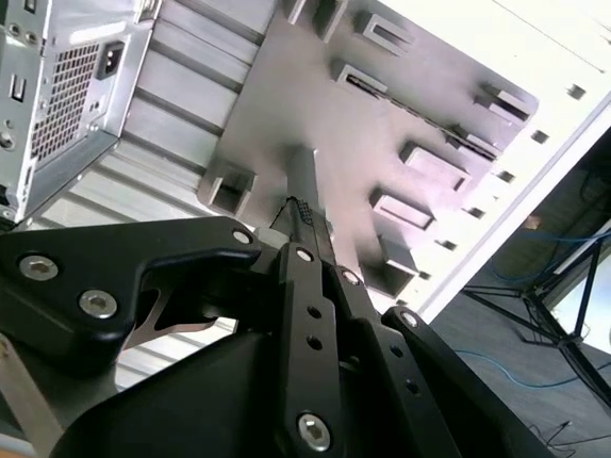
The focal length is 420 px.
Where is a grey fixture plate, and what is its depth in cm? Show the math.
Position in the image: (293, 105)
Edge pixels: (250, 74), (463, 203)
Size in the image = √((463 - 250)² + (203 - 74)²) = 249 px
Physical size ≈ 21.6 cm
Distance from the camera = focal length · physical size / size in the image = 420 · 21.6 / 249 = 36.4 cm
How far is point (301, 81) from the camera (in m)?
0.328
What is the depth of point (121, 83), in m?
0.329
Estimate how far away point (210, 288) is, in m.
0.116
